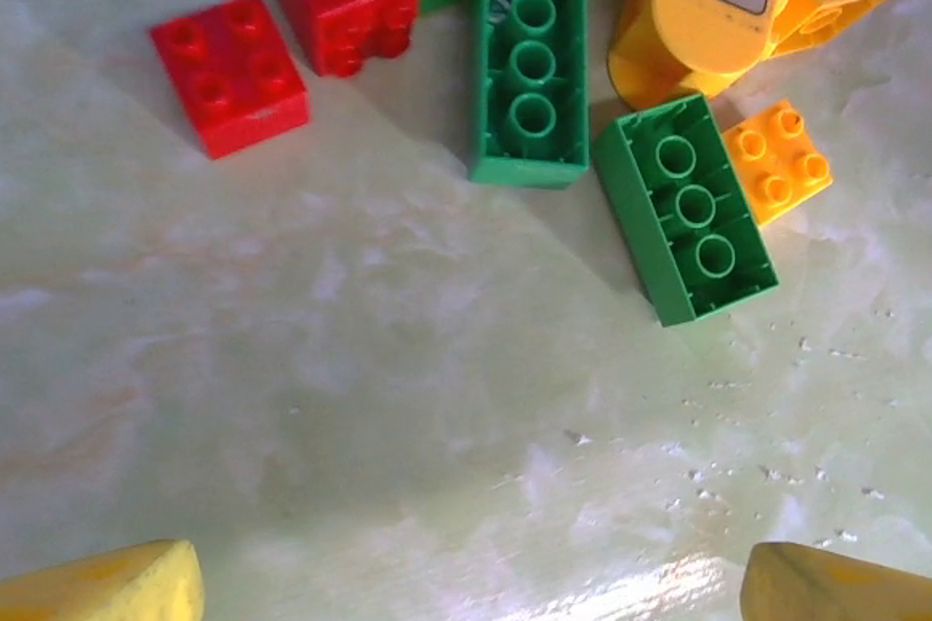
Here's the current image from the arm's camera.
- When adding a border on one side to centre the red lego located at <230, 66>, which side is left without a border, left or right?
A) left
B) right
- B
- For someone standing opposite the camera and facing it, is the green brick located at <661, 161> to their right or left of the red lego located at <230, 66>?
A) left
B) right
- A
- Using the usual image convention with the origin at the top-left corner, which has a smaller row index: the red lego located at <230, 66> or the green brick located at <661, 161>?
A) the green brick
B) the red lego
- B
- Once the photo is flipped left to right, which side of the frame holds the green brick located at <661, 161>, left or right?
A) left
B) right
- A
